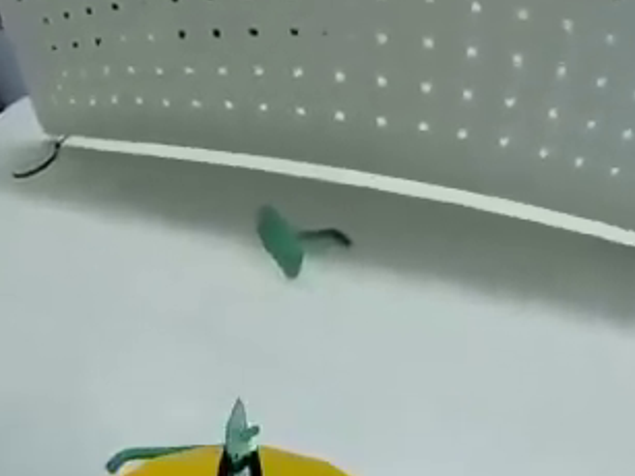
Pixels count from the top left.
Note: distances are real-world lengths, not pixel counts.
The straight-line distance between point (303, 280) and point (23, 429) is 163 mm.
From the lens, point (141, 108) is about 305 mm away.
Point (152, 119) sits 309 mm from the camera.
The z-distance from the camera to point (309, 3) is 220 mm.
